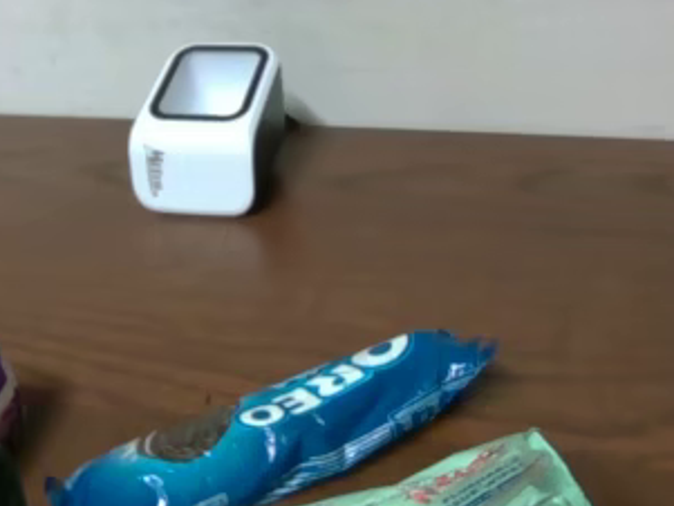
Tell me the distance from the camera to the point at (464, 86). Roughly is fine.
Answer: 0.58 meters
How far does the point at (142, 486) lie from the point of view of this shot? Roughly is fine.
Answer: 0.27 meters
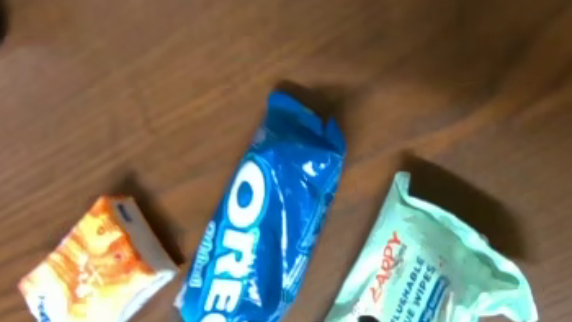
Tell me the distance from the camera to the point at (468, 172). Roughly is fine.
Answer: 0.23 meters
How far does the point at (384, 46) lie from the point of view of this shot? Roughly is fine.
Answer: 0.25 meters
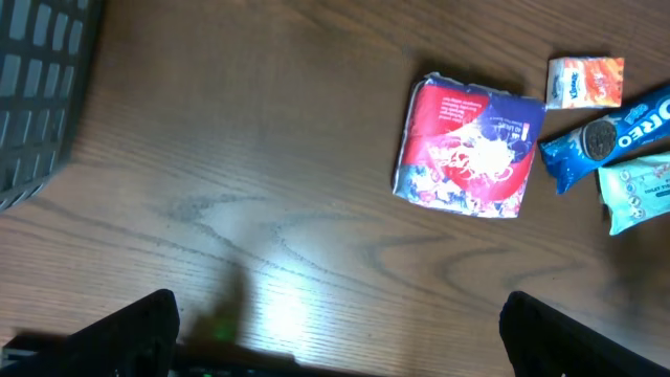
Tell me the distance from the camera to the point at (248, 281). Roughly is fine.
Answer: 0.38 meters
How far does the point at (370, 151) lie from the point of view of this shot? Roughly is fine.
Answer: 0.37 meters
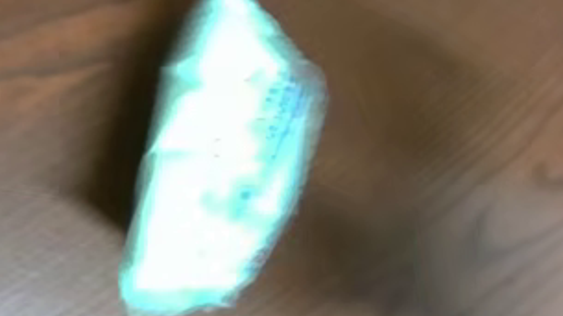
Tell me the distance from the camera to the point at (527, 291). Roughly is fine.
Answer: 0.44 meters
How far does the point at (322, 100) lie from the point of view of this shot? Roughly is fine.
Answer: 0.31 meters
